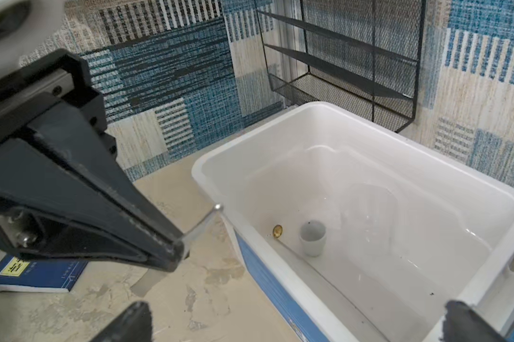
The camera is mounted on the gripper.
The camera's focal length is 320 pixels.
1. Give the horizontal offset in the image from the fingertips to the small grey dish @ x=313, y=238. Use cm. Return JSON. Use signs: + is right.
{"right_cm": 2.7}
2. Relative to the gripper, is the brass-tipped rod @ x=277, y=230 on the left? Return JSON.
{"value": true}
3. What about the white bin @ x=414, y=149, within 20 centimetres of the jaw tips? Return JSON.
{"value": false}
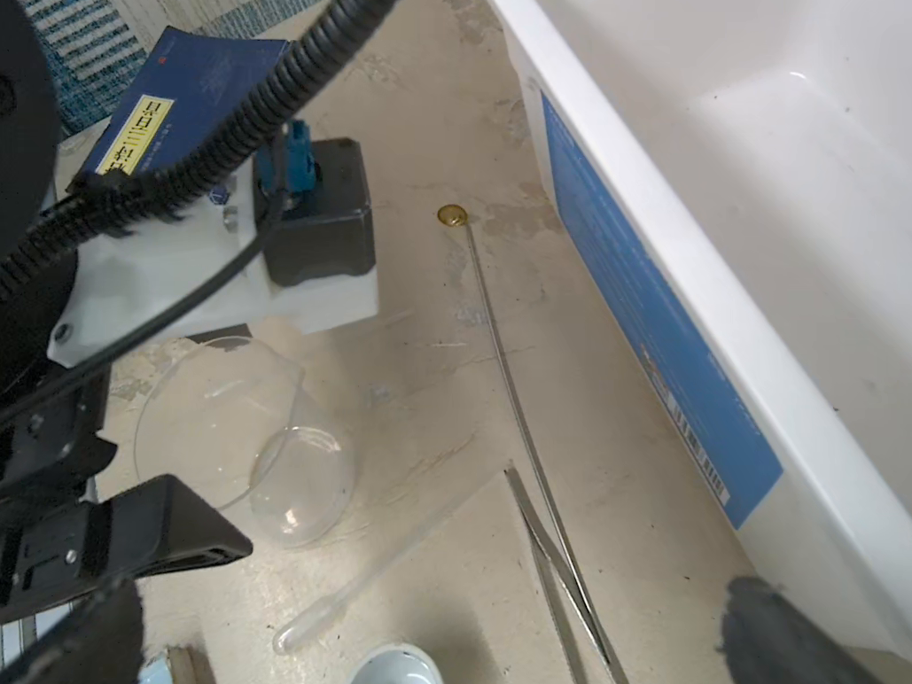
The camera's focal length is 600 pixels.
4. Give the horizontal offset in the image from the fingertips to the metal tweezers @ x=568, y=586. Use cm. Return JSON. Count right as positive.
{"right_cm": 6.5}
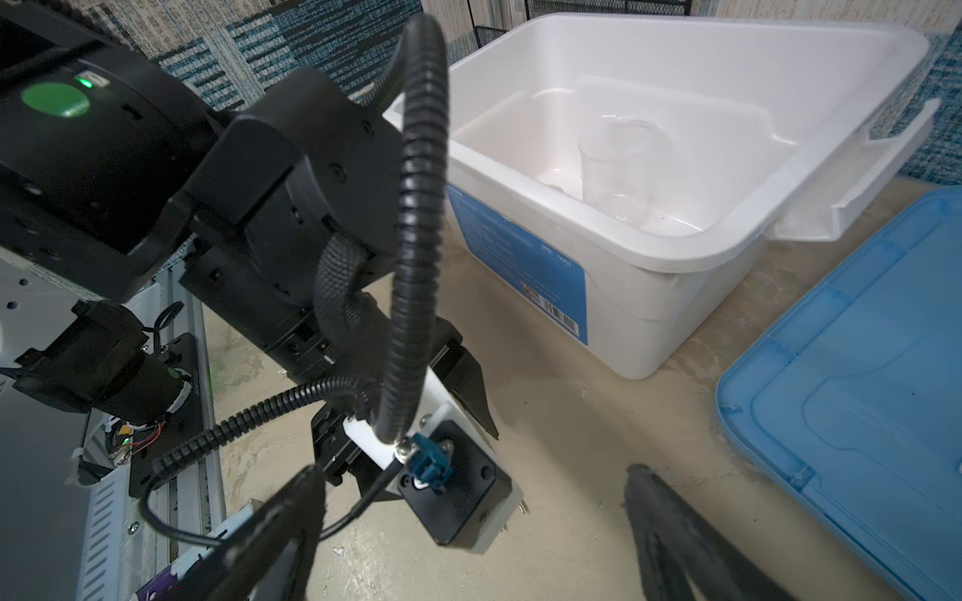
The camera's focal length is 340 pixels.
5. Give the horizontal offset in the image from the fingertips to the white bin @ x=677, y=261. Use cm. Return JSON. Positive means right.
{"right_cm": 8.8}
